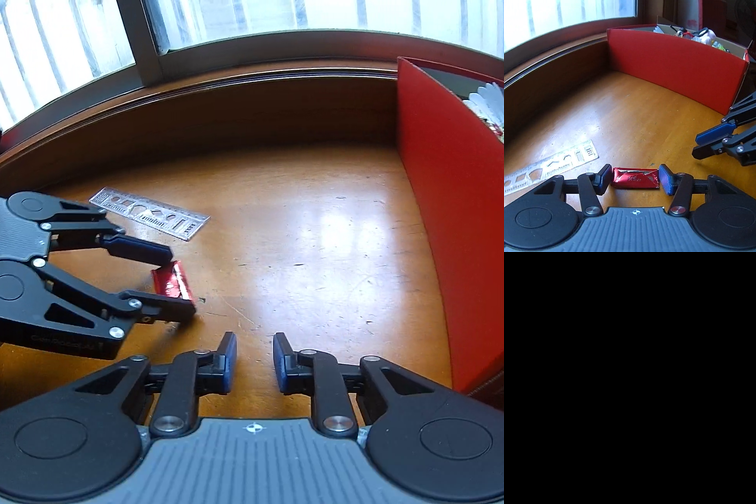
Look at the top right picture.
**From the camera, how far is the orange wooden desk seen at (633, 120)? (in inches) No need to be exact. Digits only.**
9

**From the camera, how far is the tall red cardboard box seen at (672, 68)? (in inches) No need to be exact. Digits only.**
11

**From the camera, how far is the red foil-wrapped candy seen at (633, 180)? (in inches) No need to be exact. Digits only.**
6

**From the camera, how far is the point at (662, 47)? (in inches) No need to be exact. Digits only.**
10

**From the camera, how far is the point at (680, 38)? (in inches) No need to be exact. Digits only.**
9

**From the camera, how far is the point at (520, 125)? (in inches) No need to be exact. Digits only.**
9

